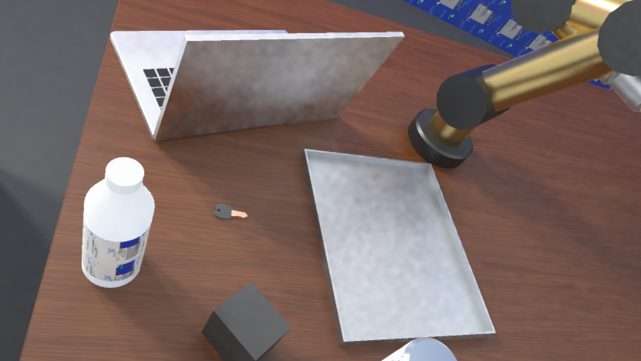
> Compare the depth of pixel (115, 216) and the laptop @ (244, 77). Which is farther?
laptop @ (244, 77)
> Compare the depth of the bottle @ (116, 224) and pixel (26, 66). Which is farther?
pixel (26, 66)
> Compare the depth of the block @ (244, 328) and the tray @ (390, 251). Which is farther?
tray
